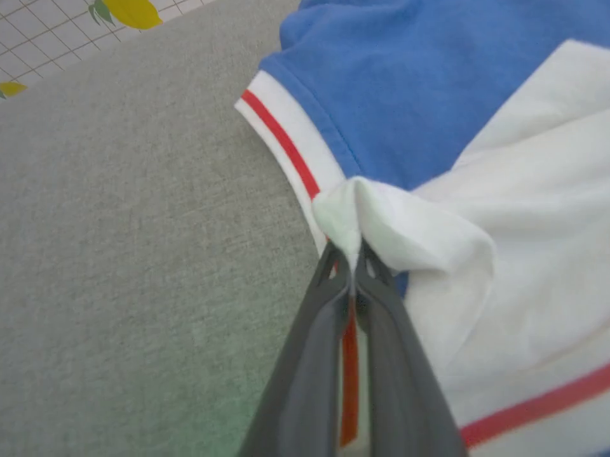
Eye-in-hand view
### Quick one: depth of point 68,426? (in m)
~0.106 metres

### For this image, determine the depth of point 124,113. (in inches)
~6.7 inches

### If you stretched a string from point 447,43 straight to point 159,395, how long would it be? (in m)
~0.183 metres

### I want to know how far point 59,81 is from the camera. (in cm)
~21.9 centimetres

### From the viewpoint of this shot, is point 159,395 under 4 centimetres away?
no

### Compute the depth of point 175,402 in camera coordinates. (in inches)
~3.9 inches

